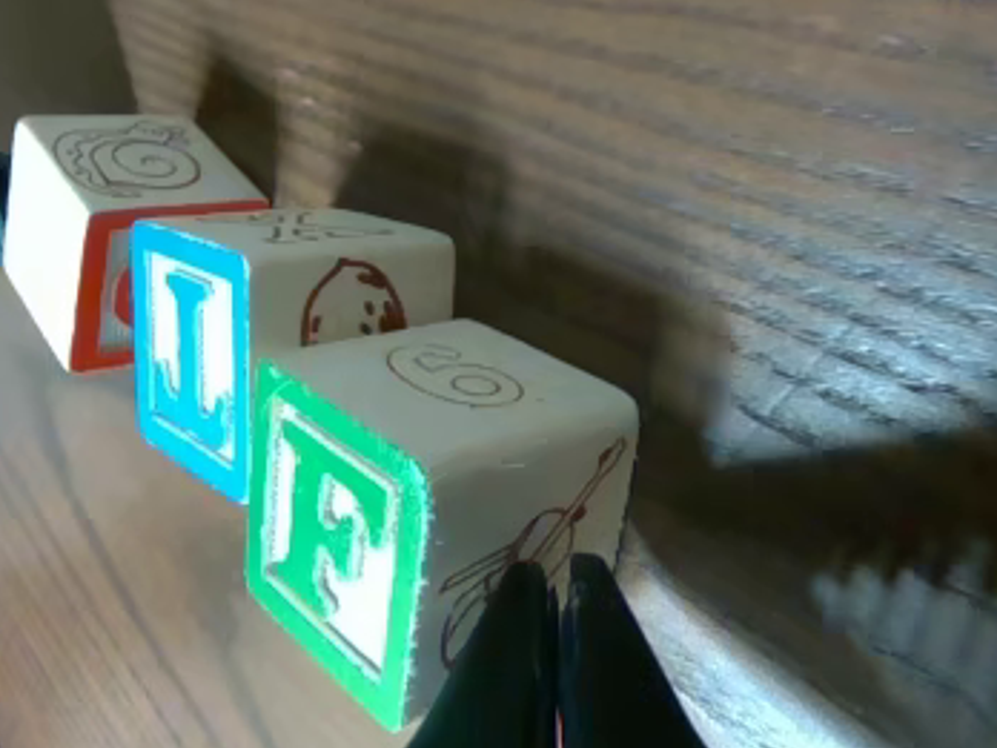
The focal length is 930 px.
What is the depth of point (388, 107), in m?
0.127
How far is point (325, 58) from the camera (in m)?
0.136
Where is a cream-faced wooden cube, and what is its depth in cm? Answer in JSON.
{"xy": [442, 442], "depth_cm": 8.5}
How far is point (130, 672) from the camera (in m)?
0.222
